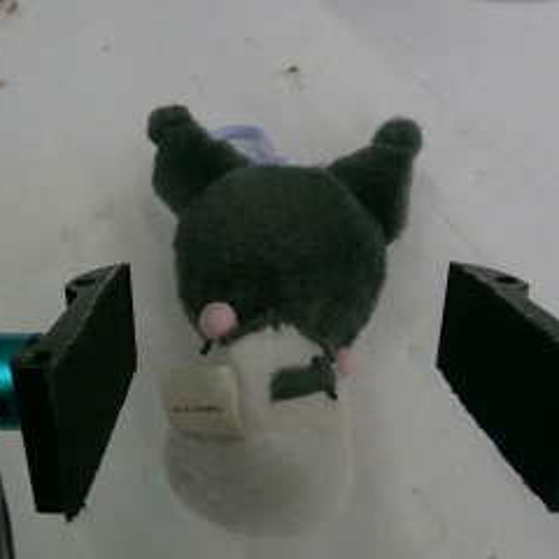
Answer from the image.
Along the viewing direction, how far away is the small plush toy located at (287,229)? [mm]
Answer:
130 millimetres
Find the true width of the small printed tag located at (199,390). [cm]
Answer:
1.6 centimetres
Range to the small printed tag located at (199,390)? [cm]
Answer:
11.0 centimetres
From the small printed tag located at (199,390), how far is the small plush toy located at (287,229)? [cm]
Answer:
4.7 centimetres
